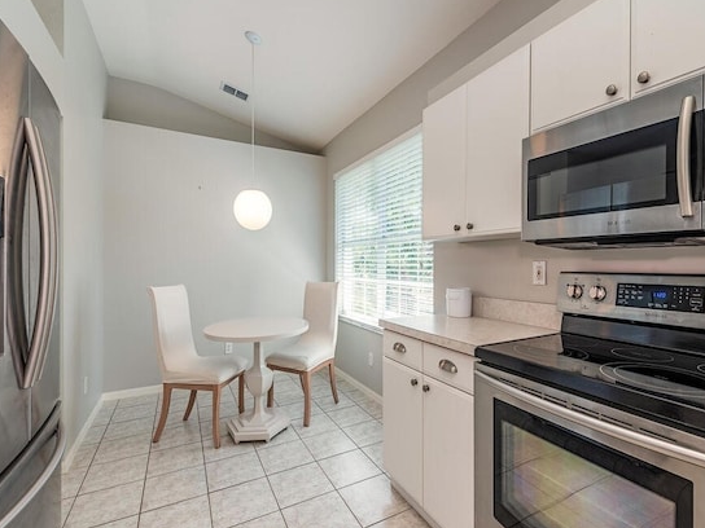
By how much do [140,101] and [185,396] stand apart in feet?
10.1

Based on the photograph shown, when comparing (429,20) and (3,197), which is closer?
(3,197)

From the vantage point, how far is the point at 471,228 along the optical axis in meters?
1.76

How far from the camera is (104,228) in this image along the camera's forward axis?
11.0ft

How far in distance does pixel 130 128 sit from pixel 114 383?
7.82 ft

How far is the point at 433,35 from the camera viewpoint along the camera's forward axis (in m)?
2.30

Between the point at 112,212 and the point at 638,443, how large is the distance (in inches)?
157

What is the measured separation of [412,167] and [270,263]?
2.02 m

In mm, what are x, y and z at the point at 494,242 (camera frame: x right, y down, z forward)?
(808, -121, 1986)

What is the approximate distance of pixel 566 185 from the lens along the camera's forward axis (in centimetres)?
129

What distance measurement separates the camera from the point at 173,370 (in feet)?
8.19

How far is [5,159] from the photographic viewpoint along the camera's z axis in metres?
0.90

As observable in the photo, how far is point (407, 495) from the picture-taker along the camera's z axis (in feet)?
5.91

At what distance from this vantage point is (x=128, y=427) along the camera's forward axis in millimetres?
2771

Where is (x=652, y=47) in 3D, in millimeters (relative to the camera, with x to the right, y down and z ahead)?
(947, -684, 1085)

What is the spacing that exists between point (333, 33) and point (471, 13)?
0.94m

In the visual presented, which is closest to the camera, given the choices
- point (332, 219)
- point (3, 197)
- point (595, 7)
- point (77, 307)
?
point (3, 197)

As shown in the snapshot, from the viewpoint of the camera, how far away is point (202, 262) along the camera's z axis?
373 centimetres

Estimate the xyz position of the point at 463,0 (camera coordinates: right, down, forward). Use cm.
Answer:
(63, -150, 199)

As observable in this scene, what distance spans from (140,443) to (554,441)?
2.65 meters

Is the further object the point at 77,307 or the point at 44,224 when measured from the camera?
the point at 77,307

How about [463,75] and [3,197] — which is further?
[463,75]

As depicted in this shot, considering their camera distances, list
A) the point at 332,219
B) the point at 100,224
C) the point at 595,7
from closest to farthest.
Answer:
the point at 595,7, the point at 100,224, the point at 332,219
